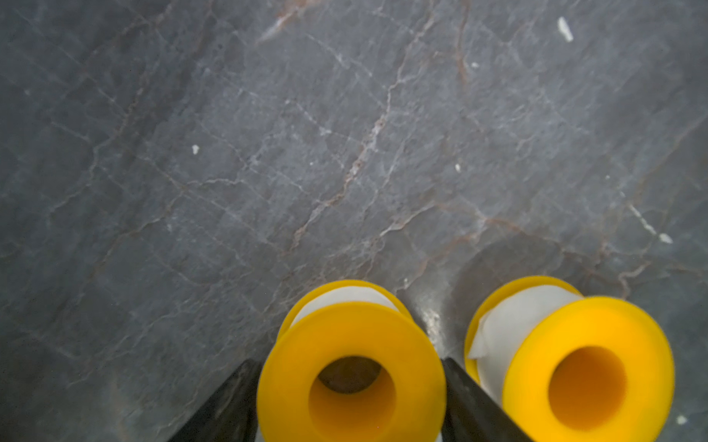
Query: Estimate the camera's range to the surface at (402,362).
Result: I'd estimate 0.073 m.
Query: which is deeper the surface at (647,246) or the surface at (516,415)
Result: The surface at (647,246) is the more distant one.
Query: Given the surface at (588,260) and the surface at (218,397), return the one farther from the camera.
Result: The surface at (588,260) sits farther back.
